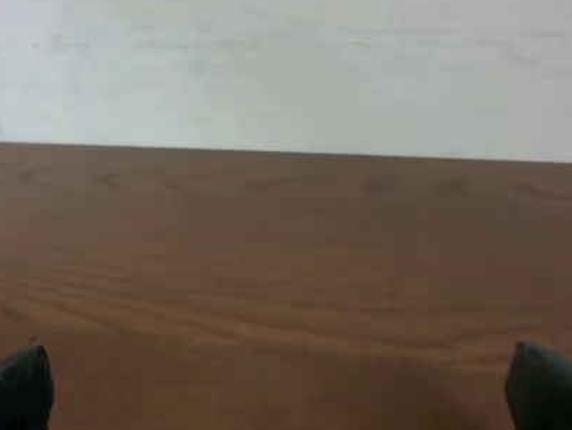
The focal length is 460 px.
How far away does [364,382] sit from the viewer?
293 mm

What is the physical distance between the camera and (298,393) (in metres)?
0.29

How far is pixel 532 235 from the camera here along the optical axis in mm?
433

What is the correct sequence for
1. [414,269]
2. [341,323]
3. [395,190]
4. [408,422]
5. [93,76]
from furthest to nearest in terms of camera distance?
[93,76]
[395,190]
[414,269]
[341,323]
[408,422]

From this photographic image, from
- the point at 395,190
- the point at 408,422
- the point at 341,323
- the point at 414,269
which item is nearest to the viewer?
the point at 408,422

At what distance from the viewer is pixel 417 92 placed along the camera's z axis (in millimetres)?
555

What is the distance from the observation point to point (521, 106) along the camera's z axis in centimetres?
54.2

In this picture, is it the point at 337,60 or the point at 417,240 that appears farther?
the point at 337,60

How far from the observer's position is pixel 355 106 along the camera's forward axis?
0.58 metres

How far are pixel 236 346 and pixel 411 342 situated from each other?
4.78 inches

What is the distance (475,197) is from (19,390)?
1.589 ft

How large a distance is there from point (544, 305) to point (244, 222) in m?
0.27

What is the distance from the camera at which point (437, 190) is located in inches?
20.19

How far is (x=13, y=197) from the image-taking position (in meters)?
0.53

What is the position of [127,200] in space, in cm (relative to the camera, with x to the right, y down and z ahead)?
(-17.7, -1.6, 51.5)

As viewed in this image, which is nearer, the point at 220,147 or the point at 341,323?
the point at 341,323

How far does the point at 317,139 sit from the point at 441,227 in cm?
22.2

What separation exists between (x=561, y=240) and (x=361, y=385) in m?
0.26

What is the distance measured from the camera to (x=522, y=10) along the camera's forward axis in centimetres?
49.4

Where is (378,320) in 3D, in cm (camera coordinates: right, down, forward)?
(6.8, 7.7, 33.9)

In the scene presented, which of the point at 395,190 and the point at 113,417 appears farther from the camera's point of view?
the point at 395,190

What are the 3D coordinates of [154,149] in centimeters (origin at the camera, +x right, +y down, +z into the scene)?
(-18.4, -9.2, 64.4)

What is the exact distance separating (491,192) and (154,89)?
43.3 cm
